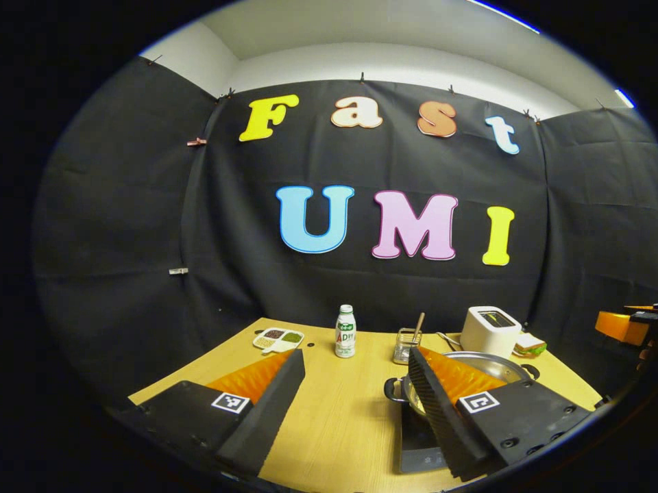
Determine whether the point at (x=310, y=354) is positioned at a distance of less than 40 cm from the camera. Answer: no
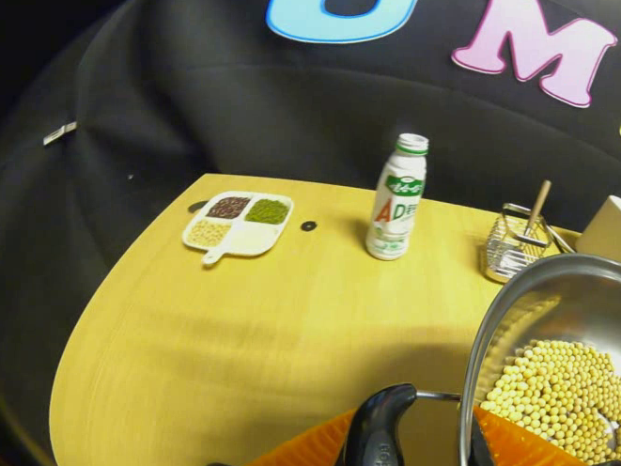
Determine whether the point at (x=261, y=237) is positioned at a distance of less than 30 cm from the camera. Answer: no
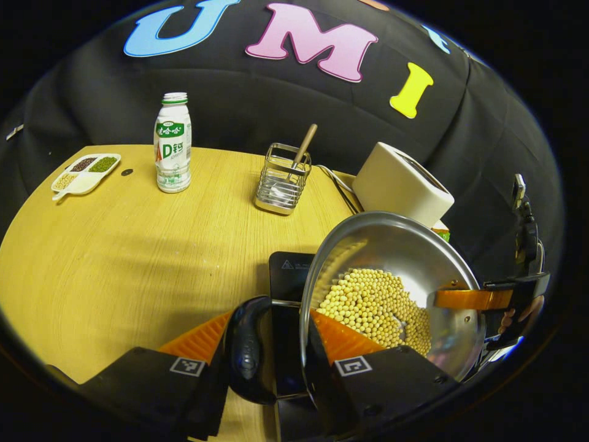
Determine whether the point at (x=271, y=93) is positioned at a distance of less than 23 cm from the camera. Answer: no
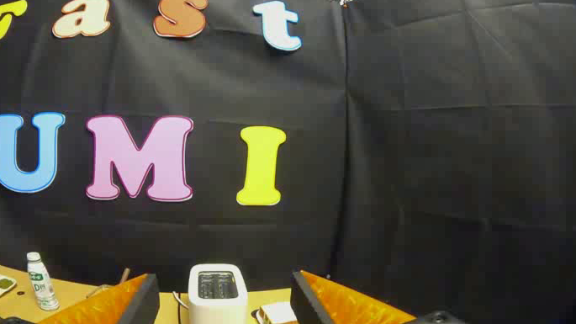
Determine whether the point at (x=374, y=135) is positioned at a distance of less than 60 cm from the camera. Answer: no
